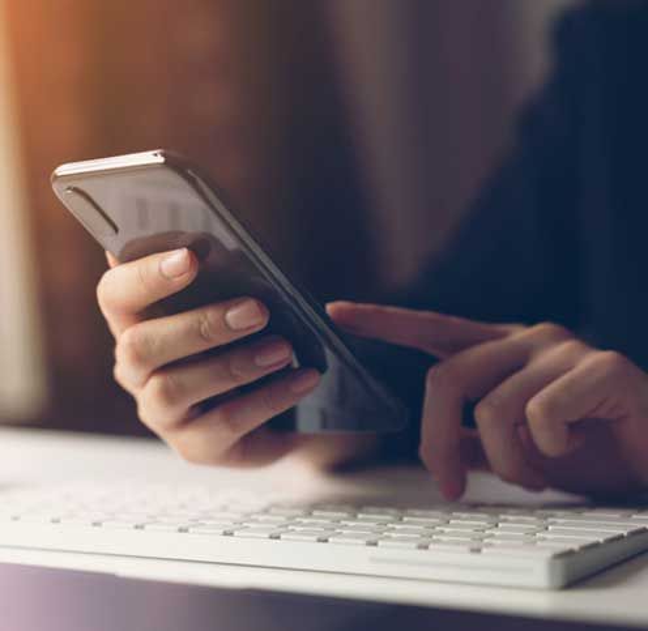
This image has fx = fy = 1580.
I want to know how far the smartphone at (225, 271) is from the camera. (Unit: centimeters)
60.8 centimeters.
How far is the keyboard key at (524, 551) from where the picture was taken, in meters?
0.502 meters.
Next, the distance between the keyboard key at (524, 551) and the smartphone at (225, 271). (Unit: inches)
6.8 inches.
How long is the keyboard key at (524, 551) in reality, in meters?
0.028 meters.
